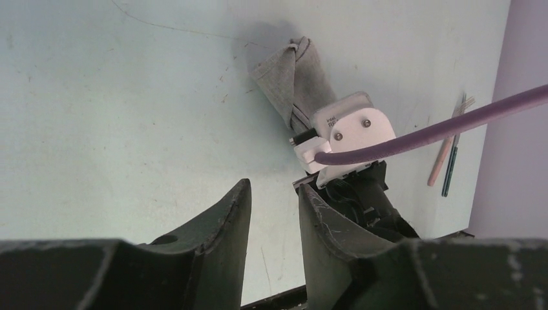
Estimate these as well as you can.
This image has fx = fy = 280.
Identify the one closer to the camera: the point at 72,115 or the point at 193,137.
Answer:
the point at 72,115
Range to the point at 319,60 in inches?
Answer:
around 12.7 inches
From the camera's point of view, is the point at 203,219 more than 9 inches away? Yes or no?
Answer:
no
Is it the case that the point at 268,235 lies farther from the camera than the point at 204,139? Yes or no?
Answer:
yes
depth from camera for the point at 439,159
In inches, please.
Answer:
around 23.1 inches
